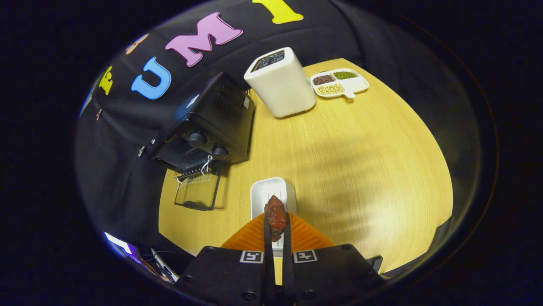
Operator: Which is farther from the spot the photo was taken from, pixel <362, 141> or pixel <296, 144>?
Robot: Pixel <296, 144>.
Operator: Work out how far pixel <172, 126> is from the camera's viewpoint. Roughly is fine.
Robot: 23 cm.
Operator: Is it the case that pixel <368, 152> is closer to the camera than pixel <170, 161>? Yes or no?
Robot: Yes.
Operator: Is pixel <331, 161> nearer to the point the photo was taken from than pixel <348, 179>? Yes or no?
Robot: No.
